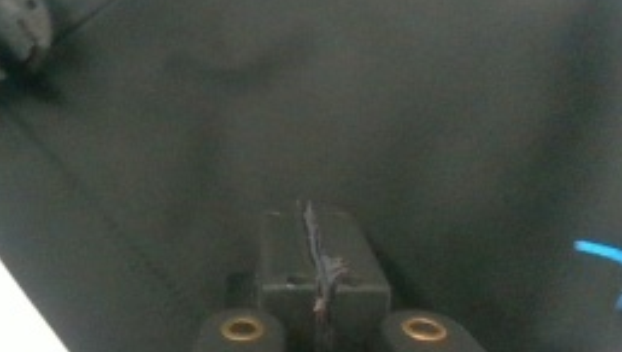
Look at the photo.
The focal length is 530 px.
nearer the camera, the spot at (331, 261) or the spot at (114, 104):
The spot at (331, 261)
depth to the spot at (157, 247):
12.7cm
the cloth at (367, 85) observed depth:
15.3cm
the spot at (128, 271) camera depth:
12.3cm
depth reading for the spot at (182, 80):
16.3cm
